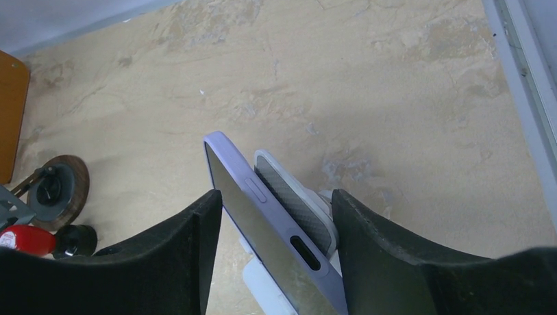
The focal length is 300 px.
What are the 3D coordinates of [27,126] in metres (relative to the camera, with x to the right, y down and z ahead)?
(-0.353, -0.044, 0.416)

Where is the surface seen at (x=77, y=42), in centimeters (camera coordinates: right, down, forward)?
(-29.2, -16.8, 43.4)

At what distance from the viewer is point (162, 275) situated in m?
0.07

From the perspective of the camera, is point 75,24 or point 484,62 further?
point 75,24

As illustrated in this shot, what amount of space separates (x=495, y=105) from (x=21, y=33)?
2.086 feet

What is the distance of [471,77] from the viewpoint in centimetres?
25.3

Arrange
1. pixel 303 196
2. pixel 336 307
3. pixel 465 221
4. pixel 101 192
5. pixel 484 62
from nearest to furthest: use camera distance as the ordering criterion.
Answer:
pixel 336 307, pixel 303 196, pixel 465 221, pixel 484 62, pixel 101 192

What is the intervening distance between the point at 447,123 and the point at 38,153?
1.590 ft

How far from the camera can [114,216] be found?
32.8cm

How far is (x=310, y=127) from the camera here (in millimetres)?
286

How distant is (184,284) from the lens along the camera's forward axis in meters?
0.09

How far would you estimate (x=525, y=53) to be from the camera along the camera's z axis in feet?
0.85

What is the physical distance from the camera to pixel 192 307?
9.6 cm

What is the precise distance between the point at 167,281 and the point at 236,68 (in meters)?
0.29

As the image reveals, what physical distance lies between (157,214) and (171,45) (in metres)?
0.21

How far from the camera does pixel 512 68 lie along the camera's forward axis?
0.25 meters

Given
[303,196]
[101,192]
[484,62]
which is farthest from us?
[101,192]

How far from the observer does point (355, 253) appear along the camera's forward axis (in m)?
0.10

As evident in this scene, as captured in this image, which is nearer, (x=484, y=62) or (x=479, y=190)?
(x=479, y=190)

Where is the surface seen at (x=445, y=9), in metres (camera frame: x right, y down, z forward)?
(0.156, -0.137, 0.277)

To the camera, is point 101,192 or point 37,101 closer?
point 101,192

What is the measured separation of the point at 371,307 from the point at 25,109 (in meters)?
0.53

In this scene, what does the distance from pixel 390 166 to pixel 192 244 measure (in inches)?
7.89
